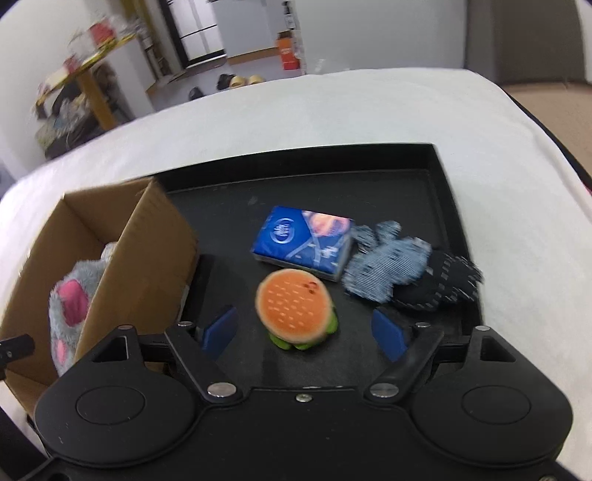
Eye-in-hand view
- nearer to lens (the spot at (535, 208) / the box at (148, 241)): The box at (148, 241)
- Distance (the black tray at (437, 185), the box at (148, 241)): 246 millimeters
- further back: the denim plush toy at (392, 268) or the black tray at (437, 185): The black tray
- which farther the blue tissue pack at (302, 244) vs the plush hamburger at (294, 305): The blue tissue pack
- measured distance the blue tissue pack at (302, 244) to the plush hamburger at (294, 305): 52 millimeters
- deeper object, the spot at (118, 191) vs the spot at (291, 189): The spot at (291, 189)
